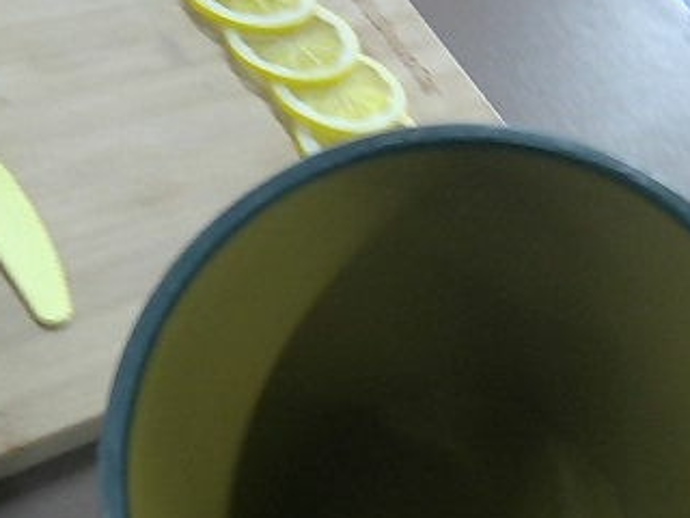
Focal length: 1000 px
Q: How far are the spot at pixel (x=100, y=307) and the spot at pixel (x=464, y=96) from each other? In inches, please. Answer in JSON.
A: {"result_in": 7.7}
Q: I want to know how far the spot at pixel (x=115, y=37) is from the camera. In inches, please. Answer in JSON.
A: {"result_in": 16.4}
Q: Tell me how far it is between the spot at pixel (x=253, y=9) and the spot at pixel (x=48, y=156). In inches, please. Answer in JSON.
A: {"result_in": 4.5}
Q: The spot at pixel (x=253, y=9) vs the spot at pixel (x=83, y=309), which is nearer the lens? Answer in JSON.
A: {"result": "spot at pixel (x=83, y=309)"}
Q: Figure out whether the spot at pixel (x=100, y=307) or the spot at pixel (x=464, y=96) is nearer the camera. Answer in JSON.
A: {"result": "spot at pixel (x=100, y=307)"}
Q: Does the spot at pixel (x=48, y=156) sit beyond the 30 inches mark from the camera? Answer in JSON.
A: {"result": false}
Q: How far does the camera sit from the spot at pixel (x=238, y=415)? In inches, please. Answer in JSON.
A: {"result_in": 5.3}
